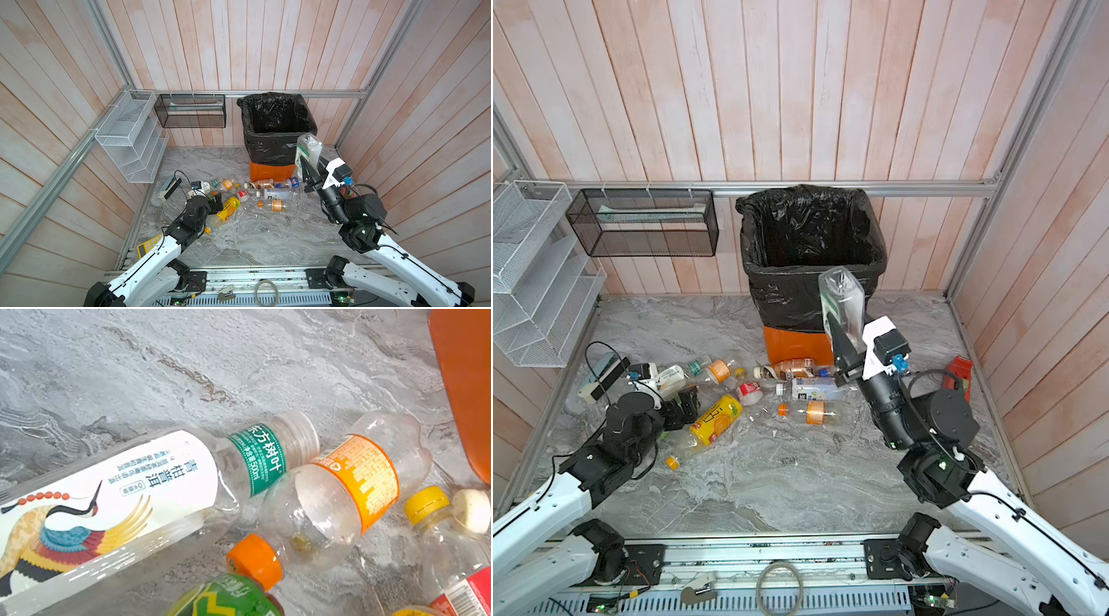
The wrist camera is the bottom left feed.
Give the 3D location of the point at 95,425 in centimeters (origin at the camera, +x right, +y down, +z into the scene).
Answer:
(-10.3, -2.5, 32.0)

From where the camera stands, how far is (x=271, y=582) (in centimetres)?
23.4

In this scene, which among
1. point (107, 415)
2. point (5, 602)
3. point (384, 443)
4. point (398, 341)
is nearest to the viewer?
point (5, 602)

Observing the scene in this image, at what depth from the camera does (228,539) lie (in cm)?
28.4

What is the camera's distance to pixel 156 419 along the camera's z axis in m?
0.328

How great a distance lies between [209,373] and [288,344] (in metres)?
0.084

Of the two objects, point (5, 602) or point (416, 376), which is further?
point (416, 376)

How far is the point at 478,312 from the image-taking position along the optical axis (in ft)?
1.132

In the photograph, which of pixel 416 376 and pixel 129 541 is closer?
pixel 129 541

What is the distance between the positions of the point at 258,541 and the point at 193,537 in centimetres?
6.1

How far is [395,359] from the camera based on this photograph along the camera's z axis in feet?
1.326

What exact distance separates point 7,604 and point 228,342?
10.12 inches

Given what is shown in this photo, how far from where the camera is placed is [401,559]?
0.289 meters

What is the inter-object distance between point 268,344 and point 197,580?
0.212 m

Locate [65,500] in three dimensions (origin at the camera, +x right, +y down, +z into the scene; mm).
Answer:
(-82, 17, 216)

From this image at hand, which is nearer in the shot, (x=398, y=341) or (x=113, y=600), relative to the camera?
(x=113, y=600)

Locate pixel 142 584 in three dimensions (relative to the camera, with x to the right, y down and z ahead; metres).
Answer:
(-0.058, 0.067, 0.264)

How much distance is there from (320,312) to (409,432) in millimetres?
197

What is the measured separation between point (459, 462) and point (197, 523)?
240 millimetres

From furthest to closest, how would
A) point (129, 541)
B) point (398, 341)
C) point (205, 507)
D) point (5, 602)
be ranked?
1. point (398, 341)
2. point (205, 507)
3. point (129, 541)
4. point (5, 602)

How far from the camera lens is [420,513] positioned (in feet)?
0.874

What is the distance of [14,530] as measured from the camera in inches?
8.10

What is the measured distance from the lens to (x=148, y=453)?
0.239 meters
